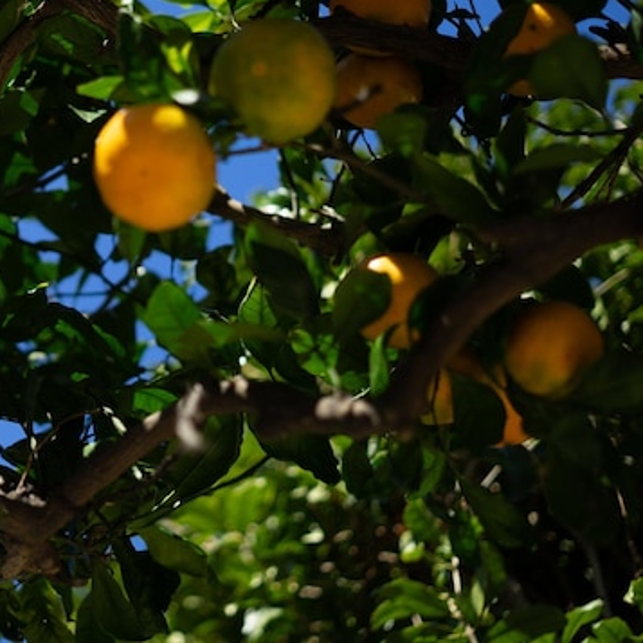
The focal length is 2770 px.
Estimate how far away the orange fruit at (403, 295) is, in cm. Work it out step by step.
Opposite edges: (399, 254), (399, 348)
Real span: about 6.7 cm
Apparent span = 348 - 254 = 94 px
Distance = focal length * real span / apparent span = 2770 * 6.7 / 94 = 197.4 cm
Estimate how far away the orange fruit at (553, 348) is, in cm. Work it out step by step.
Opposite edges: (586, 312), (515, 383)
Real span: about 6.9 cm
Apparent span = sqrt((586 - 515)^2 + (383 - 312)^2) = 100 px
Distance = focal length * real span / apparent span = 2770 * 6.9 / 100 = 191.1 cm
